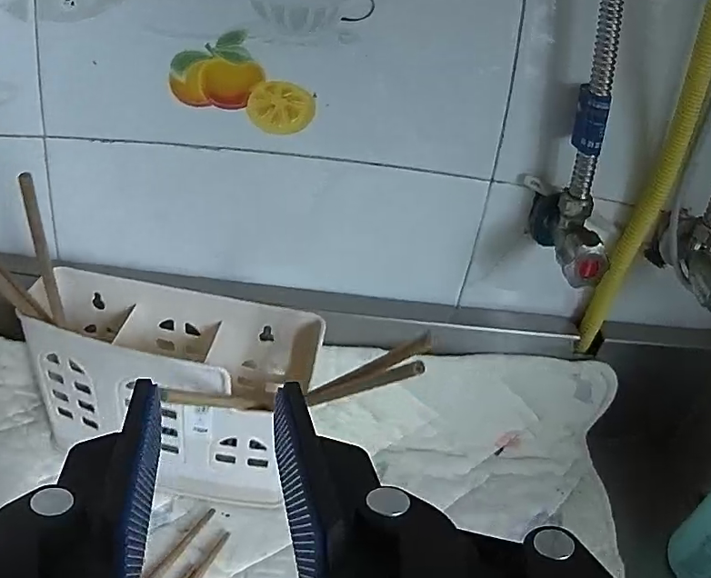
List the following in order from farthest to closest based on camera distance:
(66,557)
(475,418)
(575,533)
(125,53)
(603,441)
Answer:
1. (603,441)
2. (475,418)
3. (575,533)
4. (125,53)
5. (66,557)

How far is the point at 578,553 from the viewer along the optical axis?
3.02 inches

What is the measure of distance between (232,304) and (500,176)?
8.28 inches

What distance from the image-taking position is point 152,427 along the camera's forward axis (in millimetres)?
102

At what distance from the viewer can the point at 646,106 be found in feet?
1.192

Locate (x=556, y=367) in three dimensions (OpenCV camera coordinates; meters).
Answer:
(0.170, 0.065, 0.443)

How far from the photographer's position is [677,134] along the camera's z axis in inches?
13.34

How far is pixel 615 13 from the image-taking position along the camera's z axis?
0.289 metres

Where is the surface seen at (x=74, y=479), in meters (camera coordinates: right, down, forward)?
(-0.044, 0.032, 0.080)

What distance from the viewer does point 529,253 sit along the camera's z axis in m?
0.428

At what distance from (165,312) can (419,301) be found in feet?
0.649

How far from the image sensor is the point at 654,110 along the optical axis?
36.5cm

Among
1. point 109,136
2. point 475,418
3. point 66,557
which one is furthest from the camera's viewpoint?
point 475,418

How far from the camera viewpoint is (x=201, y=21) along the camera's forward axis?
32.0cm

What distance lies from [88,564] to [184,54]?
33.8 centimetres

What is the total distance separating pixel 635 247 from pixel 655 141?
0.082m

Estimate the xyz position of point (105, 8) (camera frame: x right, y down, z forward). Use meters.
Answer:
(-0.156, -0.186, 0.308)

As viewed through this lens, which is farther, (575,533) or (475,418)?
(475,418)

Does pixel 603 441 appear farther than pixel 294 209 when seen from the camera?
Yes

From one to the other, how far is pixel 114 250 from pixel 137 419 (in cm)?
35.0

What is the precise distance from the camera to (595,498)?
1.439 ft

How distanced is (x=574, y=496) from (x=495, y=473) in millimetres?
78

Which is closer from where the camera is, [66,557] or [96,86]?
[66,557]
